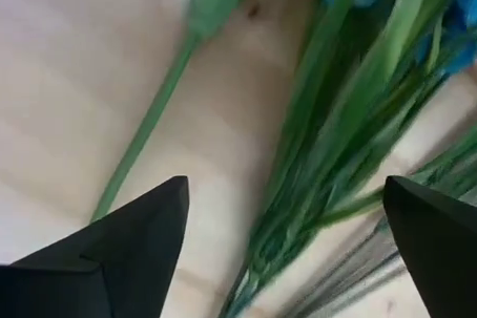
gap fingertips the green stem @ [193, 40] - 2.3 in
